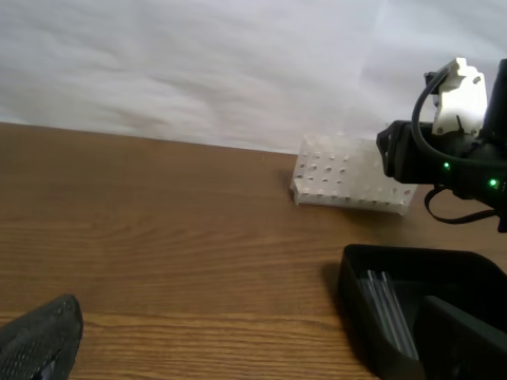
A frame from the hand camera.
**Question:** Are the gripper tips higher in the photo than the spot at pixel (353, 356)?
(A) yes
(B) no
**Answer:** A

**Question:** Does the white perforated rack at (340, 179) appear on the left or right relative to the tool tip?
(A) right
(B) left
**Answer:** A

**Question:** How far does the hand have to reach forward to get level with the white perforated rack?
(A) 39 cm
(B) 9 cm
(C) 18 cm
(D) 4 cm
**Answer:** A

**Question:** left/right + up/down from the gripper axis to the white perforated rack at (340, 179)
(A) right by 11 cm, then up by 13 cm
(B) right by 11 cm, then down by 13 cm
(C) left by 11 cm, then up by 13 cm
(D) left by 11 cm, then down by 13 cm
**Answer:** B

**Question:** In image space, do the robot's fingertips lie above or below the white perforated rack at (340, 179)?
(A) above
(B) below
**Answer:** B

